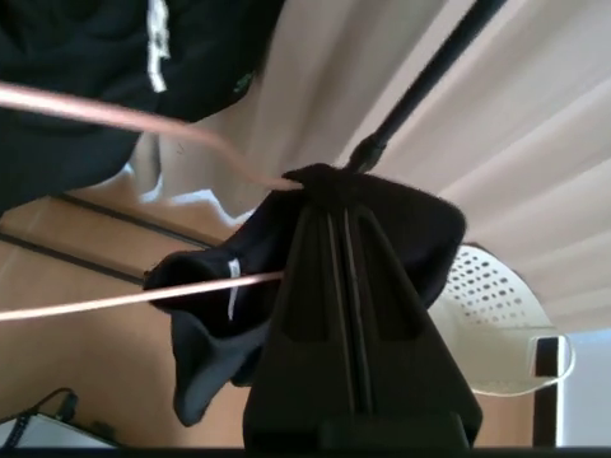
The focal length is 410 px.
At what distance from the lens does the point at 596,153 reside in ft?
2.220

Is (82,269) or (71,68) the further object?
(82,269)

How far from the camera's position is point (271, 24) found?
1.847 ft

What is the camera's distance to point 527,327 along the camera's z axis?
45.64 inches

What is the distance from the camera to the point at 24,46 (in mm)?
373

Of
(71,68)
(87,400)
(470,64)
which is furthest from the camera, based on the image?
(87,400)

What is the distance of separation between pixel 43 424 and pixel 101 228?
0.554m

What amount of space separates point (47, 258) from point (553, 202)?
118.3 centimetres

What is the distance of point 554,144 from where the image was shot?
68.7 cm

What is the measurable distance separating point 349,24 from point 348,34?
18 millimetres

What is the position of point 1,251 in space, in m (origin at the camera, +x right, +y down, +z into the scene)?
(-0.752, 0.055, 0.998)

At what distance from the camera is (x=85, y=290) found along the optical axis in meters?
1.037

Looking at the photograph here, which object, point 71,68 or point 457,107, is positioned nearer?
point 71,68

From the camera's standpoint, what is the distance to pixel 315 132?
866 millimetres

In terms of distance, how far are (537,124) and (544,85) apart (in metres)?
0.080

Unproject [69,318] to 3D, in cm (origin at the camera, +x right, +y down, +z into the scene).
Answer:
(-59.2, 22.5, 101.4)

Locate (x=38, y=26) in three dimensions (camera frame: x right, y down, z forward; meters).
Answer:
(-0.243, -0.185, 0.368)

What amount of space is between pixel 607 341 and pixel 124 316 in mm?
1413

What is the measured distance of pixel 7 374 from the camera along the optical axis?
3.004 ft

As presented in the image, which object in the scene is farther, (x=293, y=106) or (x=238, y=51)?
(x=293, y=106)

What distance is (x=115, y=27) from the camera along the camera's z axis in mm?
410

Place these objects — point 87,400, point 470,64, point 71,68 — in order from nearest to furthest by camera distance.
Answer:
point 71,68
point 470,64
point 87,400

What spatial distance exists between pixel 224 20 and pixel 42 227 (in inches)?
35.91
